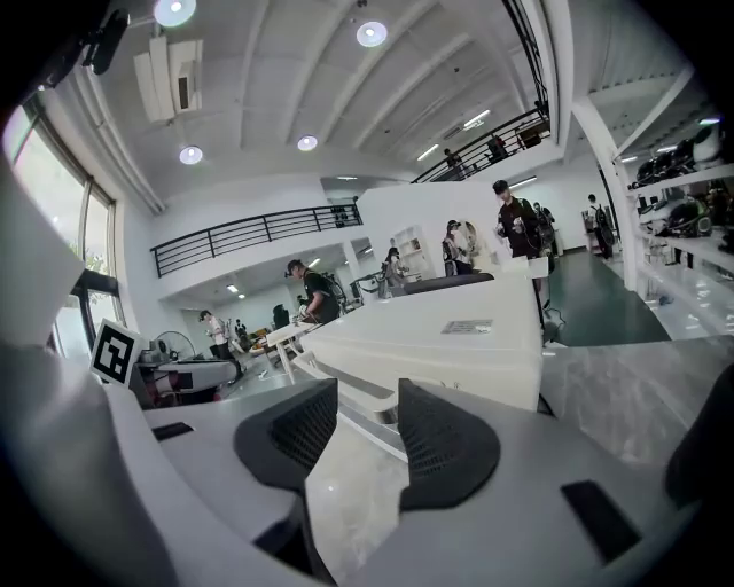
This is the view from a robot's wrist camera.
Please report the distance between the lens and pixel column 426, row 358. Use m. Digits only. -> 0.145
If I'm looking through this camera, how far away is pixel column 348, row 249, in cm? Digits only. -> 511.0
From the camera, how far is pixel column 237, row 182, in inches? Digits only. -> 139.6
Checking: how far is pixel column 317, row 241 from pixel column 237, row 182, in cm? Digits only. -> 282.8
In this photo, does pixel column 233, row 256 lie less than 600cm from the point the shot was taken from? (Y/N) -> Y
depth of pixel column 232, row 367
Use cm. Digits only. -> 16.9
